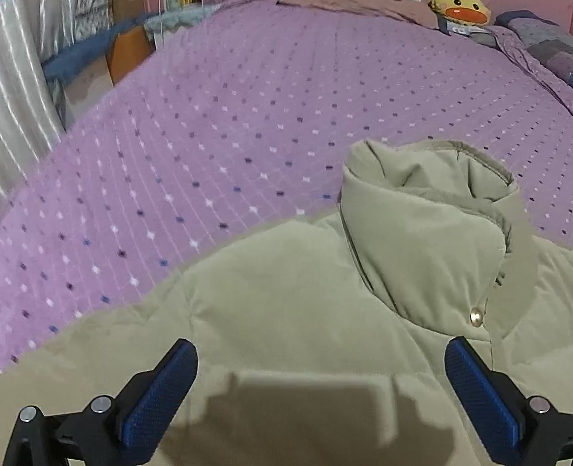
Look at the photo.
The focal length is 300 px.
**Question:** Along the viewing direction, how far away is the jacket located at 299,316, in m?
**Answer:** 0.214 metres

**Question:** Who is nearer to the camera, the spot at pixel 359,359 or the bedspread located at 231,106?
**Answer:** the spot at pixel 359,359

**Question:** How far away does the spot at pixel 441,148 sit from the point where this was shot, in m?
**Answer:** 0.314 metres

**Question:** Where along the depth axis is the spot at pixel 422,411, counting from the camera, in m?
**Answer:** 0.168 metres

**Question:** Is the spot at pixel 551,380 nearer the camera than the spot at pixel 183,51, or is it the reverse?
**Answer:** the spot at pixel 551,380

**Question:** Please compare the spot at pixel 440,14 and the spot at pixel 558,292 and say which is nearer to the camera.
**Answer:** the spot at pixel 558,292

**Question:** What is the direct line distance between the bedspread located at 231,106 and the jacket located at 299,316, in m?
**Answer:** 0.384 metres

